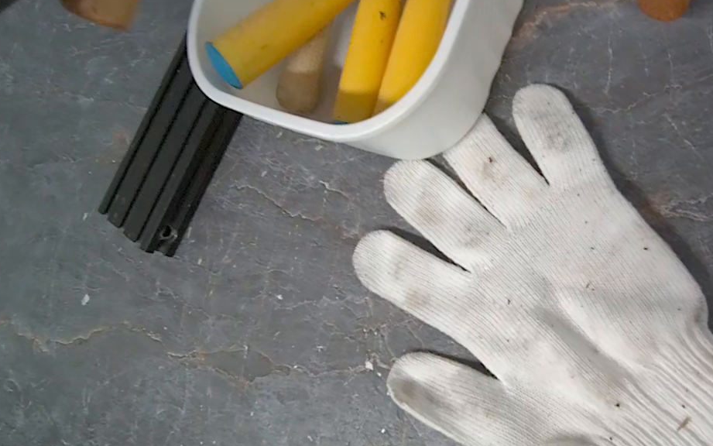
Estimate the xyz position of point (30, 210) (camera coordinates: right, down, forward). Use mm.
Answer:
(-245, -7, 487)

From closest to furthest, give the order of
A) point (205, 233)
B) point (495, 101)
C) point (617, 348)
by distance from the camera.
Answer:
point (617, 348)
point (495, 101)
point (205, 233)

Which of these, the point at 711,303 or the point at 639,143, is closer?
the point at 711,303

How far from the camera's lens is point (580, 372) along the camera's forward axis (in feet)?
0.66

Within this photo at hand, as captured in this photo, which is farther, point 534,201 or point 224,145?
point 224,145

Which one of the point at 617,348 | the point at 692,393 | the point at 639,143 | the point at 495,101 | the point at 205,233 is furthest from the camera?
the point at 205,233

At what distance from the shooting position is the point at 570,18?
0.25 m

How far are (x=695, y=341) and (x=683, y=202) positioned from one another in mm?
58

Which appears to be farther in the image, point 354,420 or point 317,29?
point 317,29

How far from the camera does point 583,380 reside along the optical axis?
20.0 centimetres

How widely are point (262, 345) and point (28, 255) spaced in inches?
9.76

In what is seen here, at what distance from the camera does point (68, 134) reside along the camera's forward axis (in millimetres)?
481

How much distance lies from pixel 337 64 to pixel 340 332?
15.0cm

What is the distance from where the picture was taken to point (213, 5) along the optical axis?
312mm

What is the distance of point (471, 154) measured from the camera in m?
0.26

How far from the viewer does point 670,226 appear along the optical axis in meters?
0.20

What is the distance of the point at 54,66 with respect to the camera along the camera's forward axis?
0.52m

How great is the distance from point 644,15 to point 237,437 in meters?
0.30

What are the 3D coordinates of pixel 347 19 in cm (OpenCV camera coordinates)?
(-0.1, -11.5, 33.2)

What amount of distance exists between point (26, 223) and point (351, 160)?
304 mm

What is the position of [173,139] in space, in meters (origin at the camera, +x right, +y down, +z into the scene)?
(-0.110, -0.049, 0.375)

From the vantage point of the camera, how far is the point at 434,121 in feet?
0.78

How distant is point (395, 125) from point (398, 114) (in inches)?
0.43
